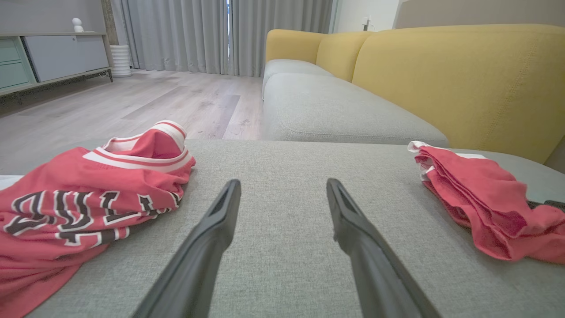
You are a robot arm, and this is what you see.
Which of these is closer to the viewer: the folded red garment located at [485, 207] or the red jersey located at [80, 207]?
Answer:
the red jersey
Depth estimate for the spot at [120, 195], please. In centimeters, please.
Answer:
18.5 cm
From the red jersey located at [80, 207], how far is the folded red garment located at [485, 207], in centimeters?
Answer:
36.8 cm
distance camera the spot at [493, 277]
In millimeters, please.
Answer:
186 mm
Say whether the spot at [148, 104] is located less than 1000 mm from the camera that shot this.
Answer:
no
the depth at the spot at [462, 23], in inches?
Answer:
40.6 in
